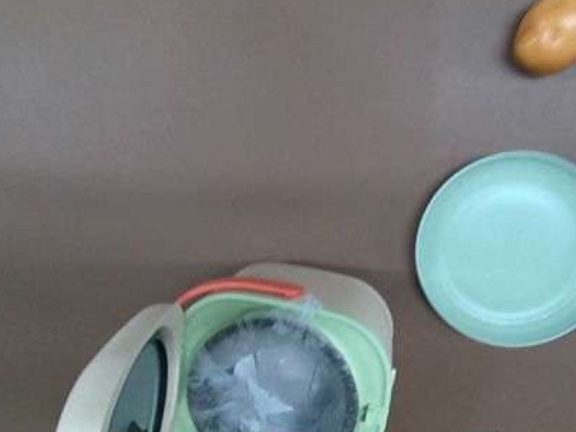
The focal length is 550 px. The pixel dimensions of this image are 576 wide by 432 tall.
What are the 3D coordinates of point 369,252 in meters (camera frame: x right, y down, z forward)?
(0.087, 0.039, 0.580)

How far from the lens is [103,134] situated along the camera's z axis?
62.8 centimetres

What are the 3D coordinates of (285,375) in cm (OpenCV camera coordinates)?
(-0.2, 12.3, 41.9)

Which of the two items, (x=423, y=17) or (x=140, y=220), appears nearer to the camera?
(x=423, y=17)

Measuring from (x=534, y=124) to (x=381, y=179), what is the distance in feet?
0.53

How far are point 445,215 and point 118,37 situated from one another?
390mm

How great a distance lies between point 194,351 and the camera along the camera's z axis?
0.46 m

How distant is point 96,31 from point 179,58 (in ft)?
0.32

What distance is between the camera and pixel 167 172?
618 millimetres

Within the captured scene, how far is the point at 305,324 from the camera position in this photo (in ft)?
1.39

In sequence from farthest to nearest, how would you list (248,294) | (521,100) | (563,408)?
(563,408) → (521,100) → (248,294)

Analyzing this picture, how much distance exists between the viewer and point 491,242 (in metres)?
0.54

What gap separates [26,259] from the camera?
2.208 feet

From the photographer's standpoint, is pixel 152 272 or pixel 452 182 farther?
pixel 152 272

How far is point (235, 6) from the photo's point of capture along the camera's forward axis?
1.883 feet

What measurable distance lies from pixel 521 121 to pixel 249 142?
0.28 metres

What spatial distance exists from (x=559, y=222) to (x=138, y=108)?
0.46 metres

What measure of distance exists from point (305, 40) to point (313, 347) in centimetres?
31.3

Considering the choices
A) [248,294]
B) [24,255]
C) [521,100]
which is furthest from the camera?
[24,255]

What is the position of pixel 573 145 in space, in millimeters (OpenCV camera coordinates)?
(283, -70, 517)

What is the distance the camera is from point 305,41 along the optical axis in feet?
1.85

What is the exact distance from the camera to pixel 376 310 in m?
0.52

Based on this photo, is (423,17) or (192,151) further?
(192,151)
